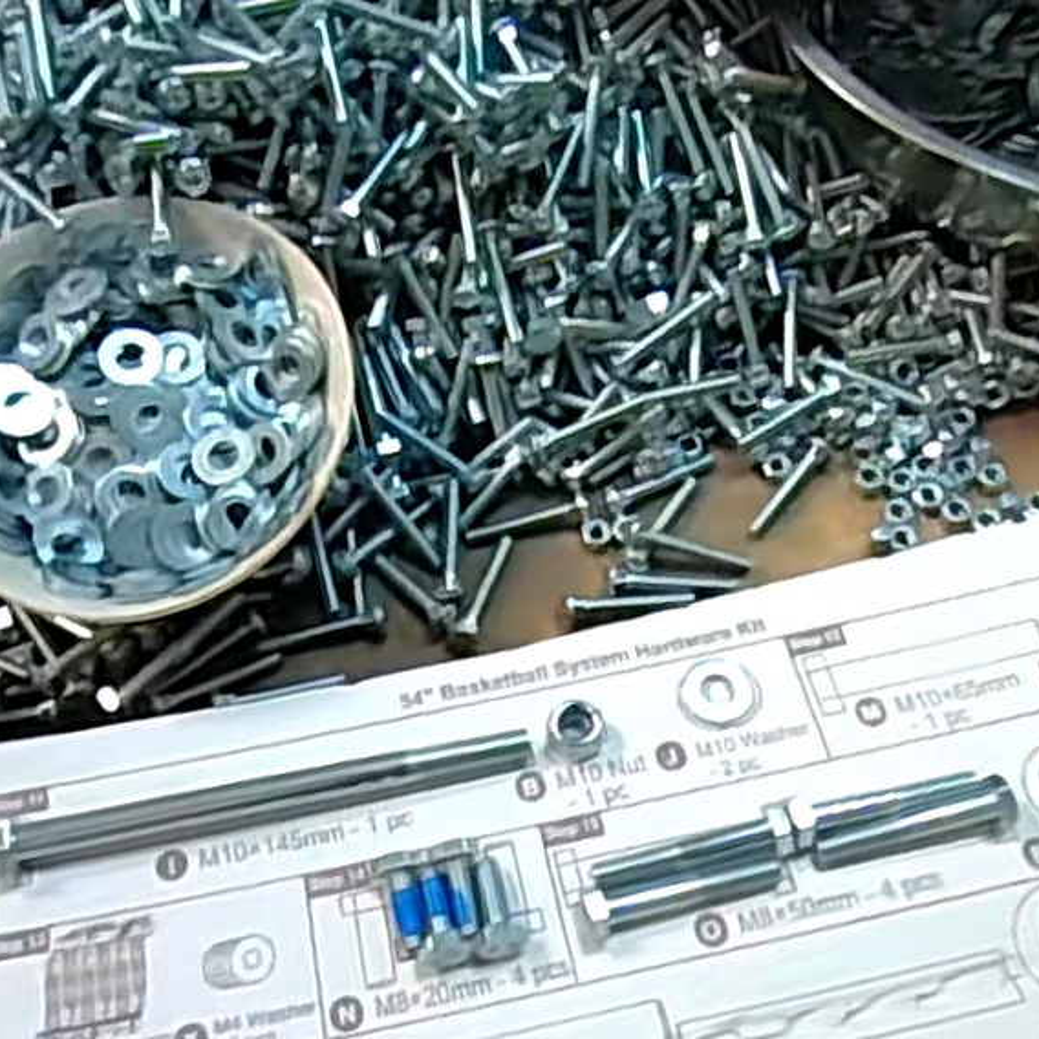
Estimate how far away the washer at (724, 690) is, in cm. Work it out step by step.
Edges: (676, 694), (761, 694)
Physical size ~ 2.5 cm
Size in the image = 761 - 676 = 85 px
Focal length ~ 1230 px
Distance from the camera = focal length * physical size / size in the image = 1230 * 2.5 / 85 = 36.2 cm
